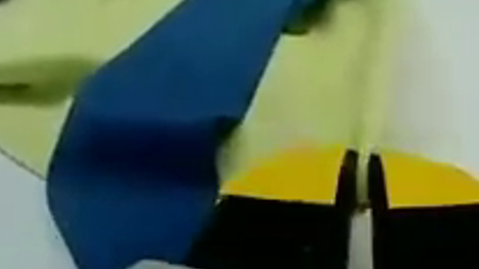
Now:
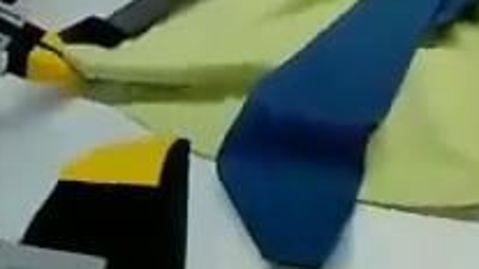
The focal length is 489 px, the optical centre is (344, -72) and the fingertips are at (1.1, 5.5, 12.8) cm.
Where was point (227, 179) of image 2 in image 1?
[54, 201]
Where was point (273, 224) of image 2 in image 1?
[102, 255]
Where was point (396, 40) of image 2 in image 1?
[257, 18]
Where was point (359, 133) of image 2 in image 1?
[207, 133]
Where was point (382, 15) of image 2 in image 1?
out of view
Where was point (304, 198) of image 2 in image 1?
[139, 219]
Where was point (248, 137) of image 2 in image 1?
[76, 149]
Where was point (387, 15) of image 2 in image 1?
out of view
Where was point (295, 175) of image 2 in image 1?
[129, 191]
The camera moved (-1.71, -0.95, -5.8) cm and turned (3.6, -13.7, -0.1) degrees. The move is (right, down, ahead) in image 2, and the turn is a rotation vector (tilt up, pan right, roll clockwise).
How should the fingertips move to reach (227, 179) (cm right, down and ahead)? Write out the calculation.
In image 1: (54, 201)
Lens distortion: too large to triangulate
Depth ≈ 21.8 cm
Right of the camera ≈ -5.9 cm
Down from the camera ≈ 12.6 cm
From the fingertips = (right, down, depth) - fingertips = (-5.9, 12.6, 21.8) - (1.1, 5.5, 12.8) = (-7.0, 7.1, 9.0) cm
If I closed now, would that point be between the fingertips? no
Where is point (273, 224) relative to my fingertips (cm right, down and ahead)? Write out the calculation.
In image 1: (102, 255)
Lens distortion: too large to triangulate
Depth ≈ 18.7 cm
Right of the camera ≈ -3.2 cm
Down from the camera ≈ 13.1 cm
From the fingertips = (right, down, depth) - fingertips = (-3.2, 13.1, 18.7) - (1.1, 5.5, 12.8) = (-4.3, 7.6, 5.9) cm
If I closed now, would that point be between the fingertips? no
